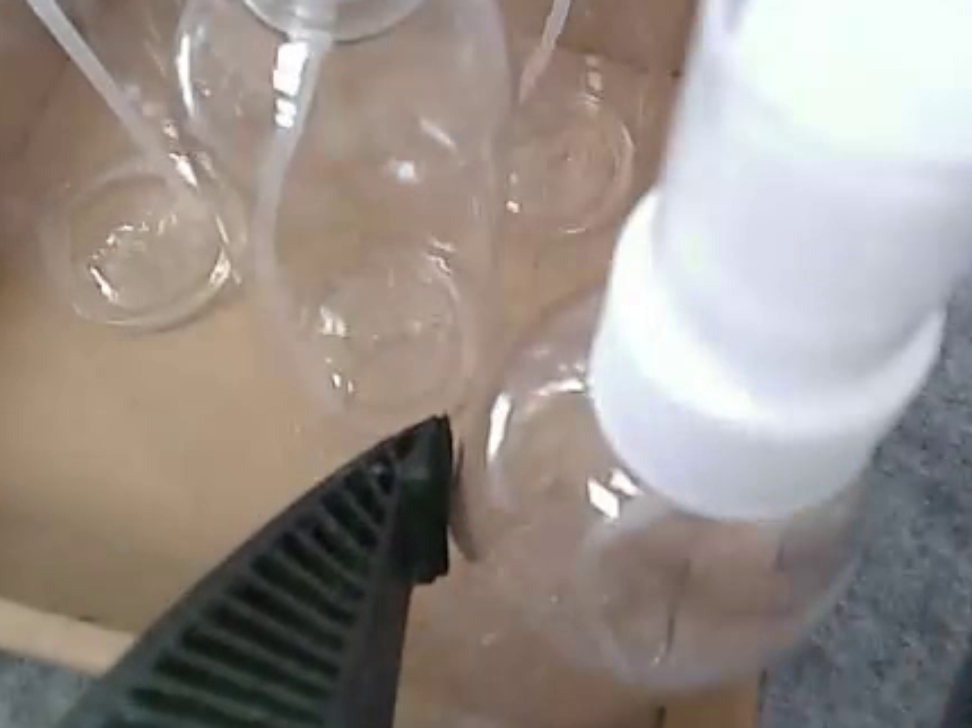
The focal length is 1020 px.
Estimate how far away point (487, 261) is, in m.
0.215
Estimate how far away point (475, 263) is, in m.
0.215
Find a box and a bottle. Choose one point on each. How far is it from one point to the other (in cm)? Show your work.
Box: at (35, 473), depth ≈ 18.5 cm
Bottle: at (342, 44), depth ≈ 11.8 cm
Difference in the image plane ≈ 9.4 cm
Depth difference = 18.5 - 11.8 = 6.7 cm
Total distance = sqrt(difference in the image plane^2 + depth difference^2) = sqrt(9.4^2 + 6.7^2) = 11.5 cm
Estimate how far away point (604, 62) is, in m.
0.240
